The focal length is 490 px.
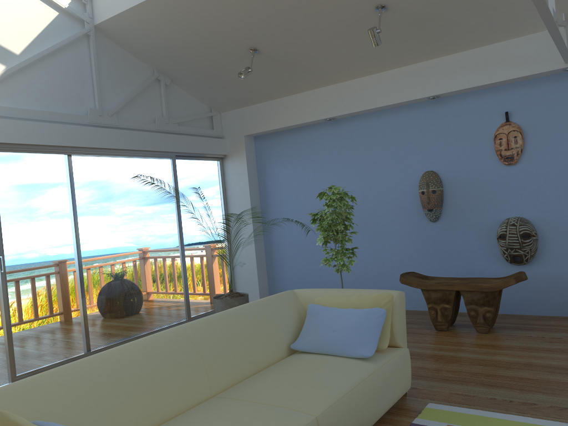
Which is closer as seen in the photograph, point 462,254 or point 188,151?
point 462,254

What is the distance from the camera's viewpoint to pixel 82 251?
15.4 feet

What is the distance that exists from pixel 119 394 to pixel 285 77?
4130 mm

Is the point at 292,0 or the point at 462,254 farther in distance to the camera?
the point at 462,254

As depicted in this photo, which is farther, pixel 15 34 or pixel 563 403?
pixel 15 34

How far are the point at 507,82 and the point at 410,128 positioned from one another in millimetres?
1030

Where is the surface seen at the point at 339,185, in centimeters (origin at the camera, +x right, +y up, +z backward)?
(64, 32, -574)

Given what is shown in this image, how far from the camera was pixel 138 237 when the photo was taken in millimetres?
5246

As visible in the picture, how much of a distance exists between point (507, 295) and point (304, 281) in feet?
7.64

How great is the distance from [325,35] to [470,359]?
10.2 feet

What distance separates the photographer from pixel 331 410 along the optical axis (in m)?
2.20

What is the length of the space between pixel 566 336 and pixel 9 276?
458cm

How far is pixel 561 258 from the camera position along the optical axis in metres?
4.49

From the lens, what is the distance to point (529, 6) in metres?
4.03

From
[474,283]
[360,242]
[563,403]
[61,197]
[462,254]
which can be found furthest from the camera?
[360,242]

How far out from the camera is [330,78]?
17.6ft

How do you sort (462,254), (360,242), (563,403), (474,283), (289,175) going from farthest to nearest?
(289,175) > (360,242) > (462,254) > (474,283) > (563,403)

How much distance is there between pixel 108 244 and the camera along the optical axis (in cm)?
494

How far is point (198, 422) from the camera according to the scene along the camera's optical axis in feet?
6.89

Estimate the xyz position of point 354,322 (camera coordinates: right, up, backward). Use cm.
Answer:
(41, -64, -287)

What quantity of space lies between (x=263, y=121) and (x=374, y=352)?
12.9 feet

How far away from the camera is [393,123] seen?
5320 millimetres

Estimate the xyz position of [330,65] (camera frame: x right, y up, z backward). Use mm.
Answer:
(483, 1543, -5134)
